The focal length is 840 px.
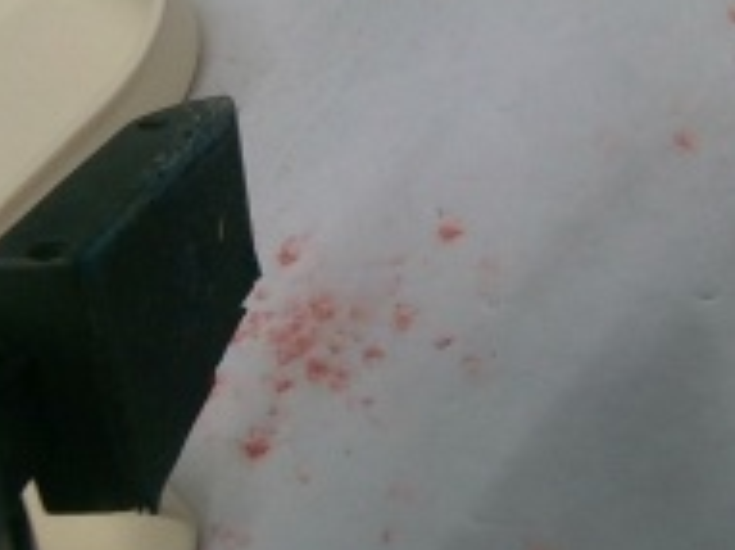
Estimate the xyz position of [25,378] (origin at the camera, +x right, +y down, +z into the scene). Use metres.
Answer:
(-0.031, 0.009, 0.084)

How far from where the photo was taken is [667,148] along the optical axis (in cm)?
14.4

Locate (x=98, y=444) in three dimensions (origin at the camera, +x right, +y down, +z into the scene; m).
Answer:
(-0.025, 0.016, 0.087)

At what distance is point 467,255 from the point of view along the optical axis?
5.97 inches

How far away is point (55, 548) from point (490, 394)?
0.263 ft

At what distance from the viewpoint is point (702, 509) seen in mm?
120

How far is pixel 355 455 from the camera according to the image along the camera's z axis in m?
0.146

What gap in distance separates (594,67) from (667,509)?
0.271 ft

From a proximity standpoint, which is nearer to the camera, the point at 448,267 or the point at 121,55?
the point at 448,267

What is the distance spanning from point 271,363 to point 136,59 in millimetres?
69

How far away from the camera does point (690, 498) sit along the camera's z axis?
12.2 centimetres

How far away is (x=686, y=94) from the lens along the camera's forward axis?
14.6 centimetres

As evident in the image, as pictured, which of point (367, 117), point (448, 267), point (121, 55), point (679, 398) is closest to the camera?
point (679, 398)

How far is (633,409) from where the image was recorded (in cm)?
13.0

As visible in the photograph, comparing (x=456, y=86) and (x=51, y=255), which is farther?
(x=456, y=86)

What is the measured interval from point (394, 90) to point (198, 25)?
0.059 metres

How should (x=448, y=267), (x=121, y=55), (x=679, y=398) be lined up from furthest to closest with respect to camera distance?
(x=121, y=55) → (x=448, y=267) → (x=679, y=398)

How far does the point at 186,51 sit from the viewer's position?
0.620 feet

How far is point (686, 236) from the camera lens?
13.7 cm

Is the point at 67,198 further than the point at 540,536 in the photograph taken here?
No

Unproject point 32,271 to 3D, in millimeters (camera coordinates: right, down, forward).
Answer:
(-29, -1, 80)
